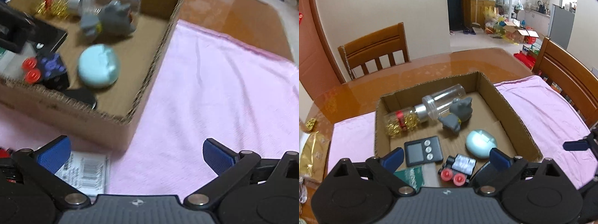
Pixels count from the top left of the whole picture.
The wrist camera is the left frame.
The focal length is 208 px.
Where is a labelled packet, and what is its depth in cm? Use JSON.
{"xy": [86, 173], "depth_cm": 19.6}
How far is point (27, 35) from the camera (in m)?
0.12
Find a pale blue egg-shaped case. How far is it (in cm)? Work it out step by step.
Pixel: (99, 67)
Edges: (77, 66), (120, 66)
Size in pixels = 120 − 77 = 43 px
True size ≈ 5.2 cm
Depth = focal length × true size ÷ size in pixels = 208 × 5.2 ÷ 43 = 25.2 cm
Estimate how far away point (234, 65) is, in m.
0.31
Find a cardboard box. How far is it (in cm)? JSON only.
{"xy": [158, 55], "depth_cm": 20.2}
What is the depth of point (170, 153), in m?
0.23
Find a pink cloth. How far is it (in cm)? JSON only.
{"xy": [214, 95], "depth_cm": 27.4}
